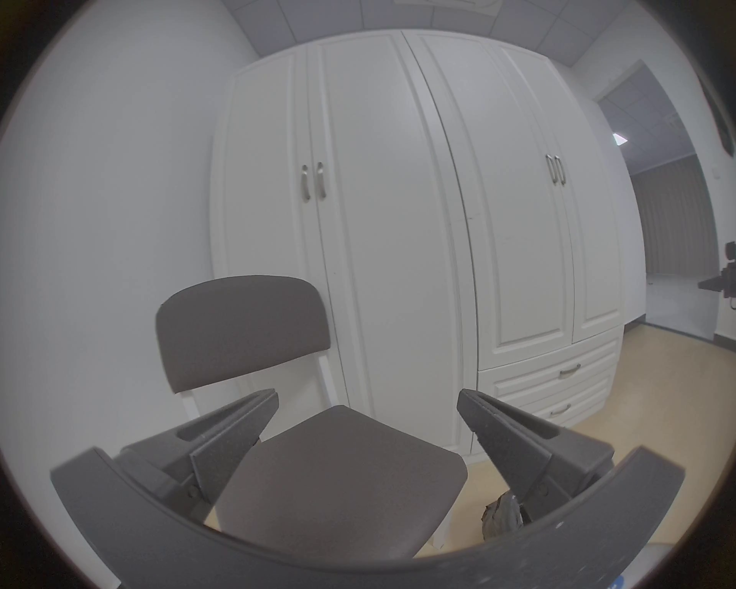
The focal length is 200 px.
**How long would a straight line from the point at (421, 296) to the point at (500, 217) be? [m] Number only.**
0.325

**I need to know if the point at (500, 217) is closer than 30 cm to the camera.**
Nope.

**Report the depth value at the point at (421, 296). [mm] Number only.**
518

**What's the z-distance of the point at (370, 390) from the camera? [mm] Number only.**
559

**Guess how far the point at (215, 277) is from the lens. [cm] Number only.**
56.3

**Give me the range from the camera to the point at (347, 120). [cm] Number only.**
47.8

